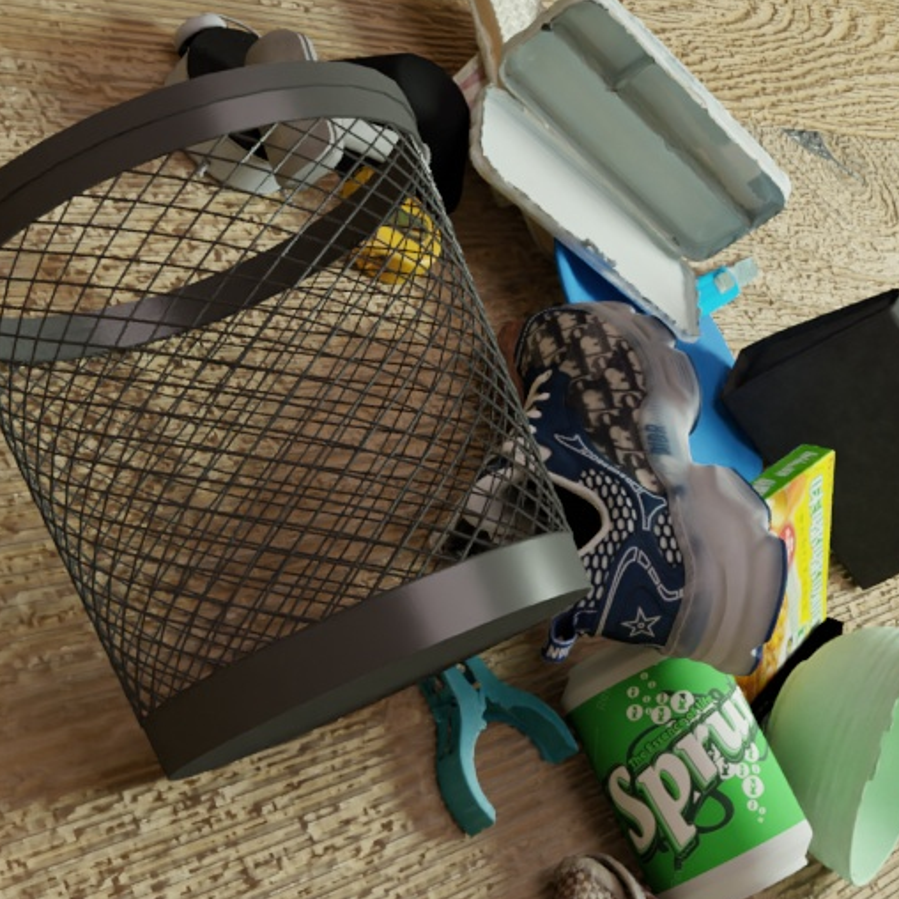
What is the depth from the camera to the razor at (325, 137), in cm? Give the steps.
Edge pixels: (262, 138), (420, 138)
Real size across the line of sight ~ 8.9 cm
Size in the image = 420 - 262 = 158 px
Focal length ~ 1620 px
Depth = focal length * real size / size in the image = 1620 * 8.9 / 158 = 91.3 cm
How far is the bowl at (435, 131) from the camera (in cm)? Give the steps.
Edge pixels: (356, 57), (456, 209)
Real size across the line of sight ~ 11.3 cm
Size in the image = sqrt((456 - 356)**2 + (209 - 57)**2) = 182 px
Depth = focal length * real size / size in the image = 1620 * 11.3 / 182 = 100.6 cm
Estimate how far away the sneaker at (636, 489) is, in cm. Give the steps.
Edge pixels: (559, 305), (559, 661)
Real size across the line of sight ~ 18.5 cm
Size in the image = 661 - 305 = 356 px
Depth = focal length * real size / size in the image = 1620 * 18.5 / 356 = 84.2 cm
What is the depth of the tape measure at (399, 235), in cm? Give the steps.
Edge pixels: (373, 168), (374, 279)
Real size across the line of sight ~ 6.6 cm
Size in the image = sqrt((374 - 373)**2 + (279 - 168)**2) = 111 px
Depth = focal length * real size / size in the image = 1620 * 6.6 / 111 = 96.3 cm
